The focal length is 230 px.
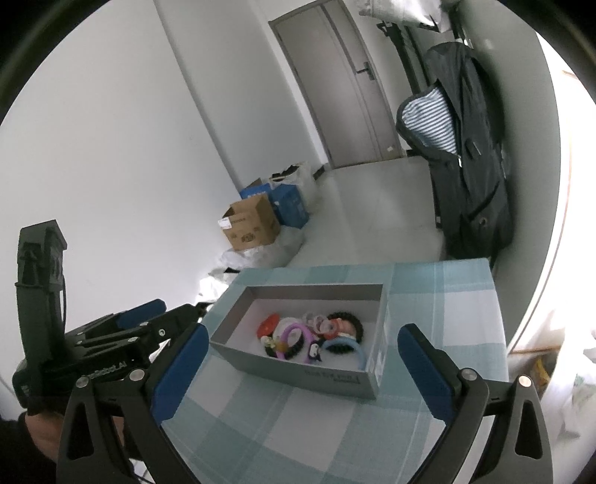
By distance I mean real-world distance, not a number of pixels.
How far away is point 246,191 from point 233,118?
0.571m

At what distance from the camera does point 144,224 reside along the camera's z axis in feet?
2.880

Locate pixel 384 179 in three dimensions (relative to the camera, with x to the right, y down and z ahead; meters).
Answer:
(0.663, -0.647, 1.736)

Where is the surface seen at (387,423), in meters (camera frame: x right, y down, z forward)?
(0.072, 0.143, 0.152)

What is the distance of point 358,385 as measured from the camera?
0.529 ft

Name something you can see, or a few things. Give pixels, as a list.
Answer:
- light-blue bangle (346, 348)

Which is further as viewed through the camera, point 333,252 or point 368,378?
point 333,252

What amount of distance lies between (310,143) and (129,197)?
6.370 feet

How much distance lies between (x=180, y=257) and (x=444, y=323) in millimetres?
1148

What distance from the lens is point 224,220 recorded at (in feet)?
3.785

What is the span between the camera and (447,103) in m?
0.289

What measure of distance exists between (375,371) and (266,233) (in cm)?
106.4

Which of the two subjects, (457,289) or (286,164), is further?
(286,164)

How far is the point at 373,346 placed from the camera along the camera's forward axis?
160 millimetres

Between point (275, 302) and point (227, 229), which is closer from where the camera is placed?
point (275, 302)

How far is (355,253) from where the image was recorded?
1096mm

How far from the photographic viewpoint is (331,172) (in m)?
2.399

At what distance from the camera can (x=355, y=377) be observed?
154 mm
